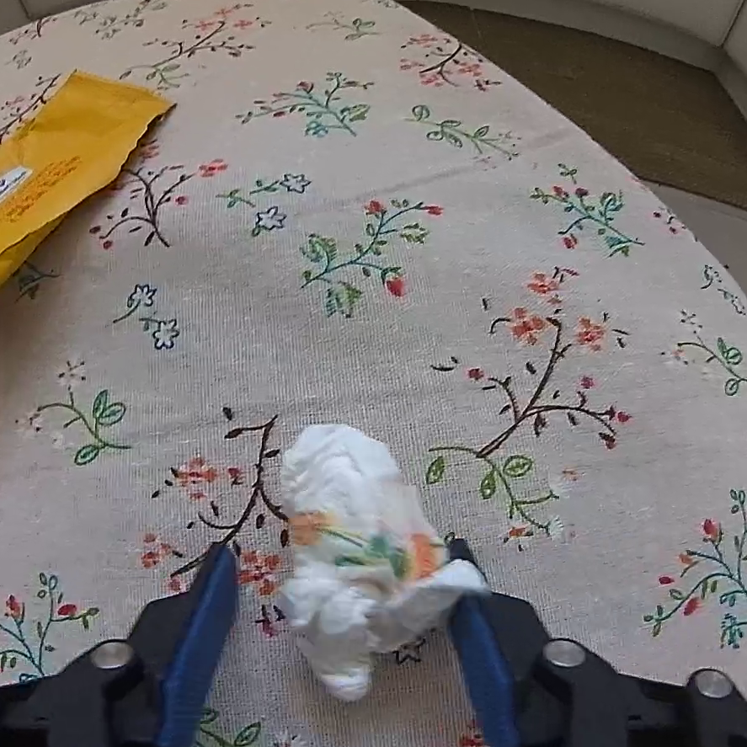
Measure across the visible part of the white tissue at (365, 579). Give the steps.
True size: about 4.6 cm
Edges: (282, 468), (410, 640)
Size in the image = sqrt((410 - 282)^2 + (640 - 468)^2) = 214 px
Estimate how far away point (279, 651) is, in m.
0.12
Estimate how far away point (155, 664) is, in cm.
7.6
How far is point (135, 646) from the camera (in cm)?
8.0
